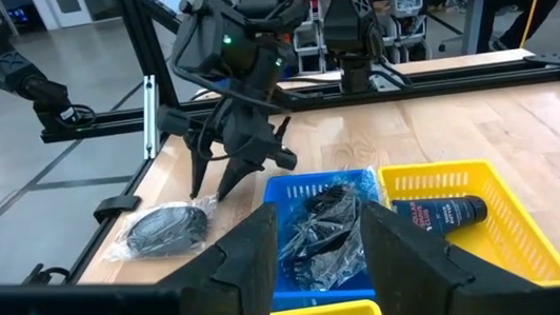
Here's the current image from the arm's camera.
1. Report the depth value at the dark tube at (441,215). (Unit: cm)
32.3 centimeters
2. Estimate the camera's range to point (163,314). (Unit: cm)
3.5 centimeters
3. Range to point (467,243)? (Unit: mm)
329 millimeters
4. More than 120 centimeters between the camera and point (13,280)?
yes
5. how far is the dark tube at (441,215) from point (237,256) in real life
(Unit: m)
0.305 meters
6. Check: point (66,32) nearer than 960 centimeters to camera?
yes
